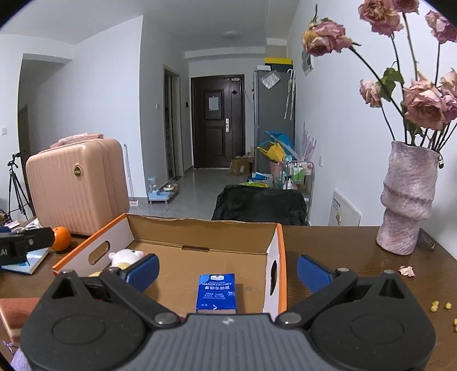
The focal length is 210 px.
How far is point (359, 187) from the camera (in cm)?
96.3
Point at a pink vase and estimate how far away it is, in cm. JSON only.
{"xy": [406, 199], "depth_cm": 31.2}
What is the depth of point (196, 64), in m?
3.836
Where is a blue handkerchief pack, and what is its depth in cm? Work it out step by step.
Pixel: (216, 293)
Edges: (197, 293), (236, 293)
Apparent span = 236 - 197 = 39 px
Actual span ≈ 5.2 cm
Distance from the camera = focal length · actual span / apparent span = 210 · 5.2 / 39 = 28.0 cm
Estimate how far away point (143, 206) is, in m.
2.747
